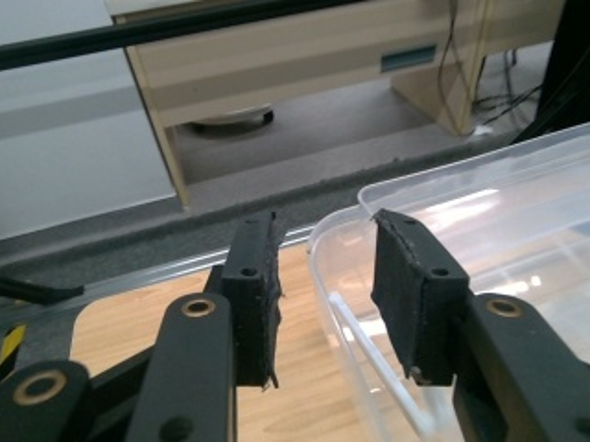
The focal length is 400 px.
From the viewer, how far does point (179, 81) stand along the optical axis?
123.5cm

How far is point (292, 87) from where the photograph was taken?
1.37 m

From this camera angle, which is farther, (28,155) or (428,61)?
(428,61)

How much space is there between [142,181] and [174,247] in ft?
0.83

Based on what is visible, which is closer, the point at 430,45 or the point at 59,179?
the point at 59,179

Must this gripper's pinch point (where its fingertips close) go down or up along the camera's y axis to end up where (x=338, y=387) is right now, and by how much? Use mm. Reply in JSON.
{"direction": "down", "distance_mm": 130}

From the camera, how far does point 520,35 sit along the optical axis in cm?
147.4

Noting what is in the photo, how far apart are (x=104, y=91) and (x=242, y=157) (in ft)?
2.17

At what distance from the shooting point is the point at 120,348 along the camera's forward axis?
1.205 ft

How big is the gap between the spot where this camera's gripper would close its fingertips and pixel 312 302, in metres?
0.29

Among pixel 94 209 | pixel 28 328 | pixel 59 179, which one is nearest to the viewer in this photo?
pixel 28 328

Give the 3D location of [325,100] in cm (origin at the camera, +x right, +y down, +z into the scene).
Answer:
(15.6, -62.1, 205.4)

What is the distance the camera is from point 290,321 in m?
0.38

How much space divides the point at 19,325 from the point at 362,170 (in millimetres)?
1256

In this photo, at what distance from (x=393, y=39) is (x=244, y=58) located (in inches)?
20.85

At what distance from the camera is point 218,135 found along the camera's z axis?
1.87m

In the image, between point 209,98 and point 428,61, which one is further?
point 428,61

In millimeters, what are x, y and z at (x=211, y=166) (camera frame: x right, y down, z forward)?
(-355, -230, 1682)

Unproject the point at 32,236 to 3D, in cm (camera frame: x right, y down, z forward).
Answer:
(-90.1, 5.4, 133.9)

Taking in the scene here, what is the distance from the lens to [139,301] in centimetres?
40.8

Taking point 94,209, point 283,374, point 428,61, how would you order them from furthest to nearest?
1. point 428,61
2. point 94,209
3. point 283,374

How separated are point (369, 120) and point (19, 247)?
150.5cm

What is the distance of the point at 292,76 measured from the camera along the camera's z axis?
134.8 centimetres

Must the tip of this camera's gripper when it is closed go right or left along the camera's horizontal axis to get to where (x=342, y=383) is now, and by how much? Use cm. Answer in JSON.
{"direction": "right", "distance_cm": 3.1}

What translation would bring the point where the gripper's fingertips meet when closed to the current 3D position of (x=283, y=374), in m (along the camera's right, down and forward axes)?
(-0.018, 0.124, 0.225)

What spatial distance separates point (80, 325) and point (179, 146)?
60.36 inches

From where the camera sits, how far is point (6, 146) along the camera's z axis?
3.771 feet
